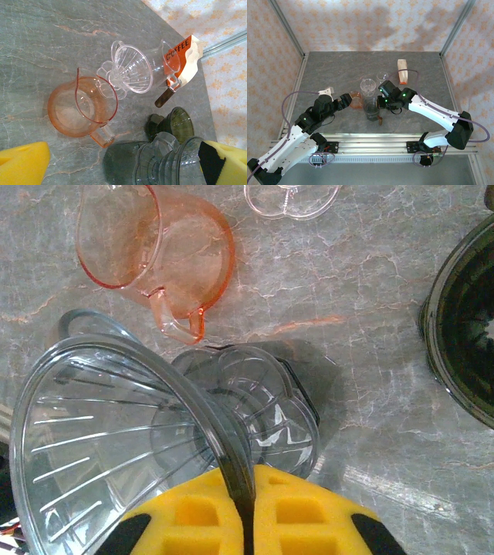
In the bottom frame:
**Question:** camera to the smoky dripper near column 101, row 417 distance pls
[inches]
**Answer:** 5.3 in

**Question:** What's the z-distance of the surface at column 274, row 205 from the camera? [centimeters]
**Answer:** 24.1 cm

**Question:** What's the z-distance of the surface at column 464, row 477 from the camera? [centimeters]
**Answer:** 20.3 cm

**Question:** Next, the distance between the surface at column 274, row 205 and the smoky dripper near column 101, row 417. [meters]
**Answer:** 0.205 m

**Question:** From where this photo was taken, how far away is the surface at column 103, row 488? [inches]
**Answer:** 5.4 in

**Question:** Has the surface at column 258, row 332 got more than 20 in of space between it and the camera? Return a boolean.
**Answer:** false

